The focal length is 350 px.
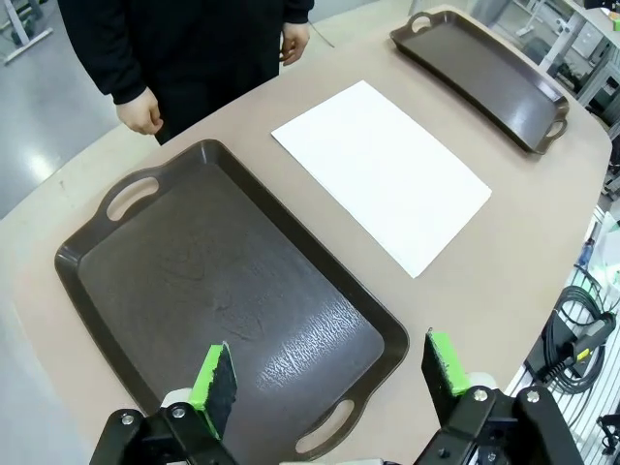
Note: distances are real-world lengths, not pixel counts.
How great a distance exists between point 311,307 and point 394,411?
16.4cm

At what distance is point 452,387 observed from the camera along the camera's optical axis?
0.325 ft

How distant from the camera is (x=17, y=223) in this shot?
1.305 metres

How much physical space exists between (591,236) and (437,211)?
1.808 ft

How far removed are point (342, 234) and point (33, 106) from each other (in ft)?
7.514

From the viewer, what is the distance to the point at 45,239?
402 mm

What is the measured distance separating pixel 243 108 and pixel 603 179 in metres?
0.774

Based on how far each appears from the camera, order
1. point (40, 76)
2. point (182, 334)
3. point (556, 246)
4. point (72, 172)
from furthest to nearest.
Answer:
point (40, 76), point (72, 172), point (556, 246), point (182, 334)

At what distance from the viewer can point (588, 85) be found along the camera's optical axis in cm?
144.3

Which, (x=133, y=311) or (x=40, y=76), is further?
(x=40, y=76)

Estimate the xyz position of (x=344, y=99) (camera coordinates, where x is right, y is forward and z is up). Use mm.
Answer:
(51, 552, 251)

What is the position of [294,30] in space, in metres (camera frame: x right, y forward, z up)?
(-0.041, 0.610, 0.439)

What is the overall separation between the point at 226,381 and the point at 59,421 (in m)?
1.496

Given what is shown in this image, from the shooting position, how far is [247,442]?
1.144ft

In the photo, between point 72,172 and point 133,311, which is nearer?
point 133,311

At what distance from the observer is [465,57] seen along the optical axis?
649 millimetres

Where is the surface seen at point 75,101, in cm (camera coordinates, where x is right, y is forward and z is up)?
(-141.4, 159.5, 86.8)

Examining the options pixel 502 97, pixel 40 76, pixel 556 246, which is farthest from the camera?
pixel 40 76

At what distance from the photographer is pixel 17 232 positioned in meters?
1.288

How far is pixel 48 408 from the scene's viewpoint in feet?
3.375

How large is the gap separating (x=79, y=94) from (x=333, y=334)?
6.994 ft

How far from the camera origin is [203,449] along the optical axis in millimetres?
74

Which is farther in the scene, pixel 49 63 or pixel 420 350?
pixel 49 63
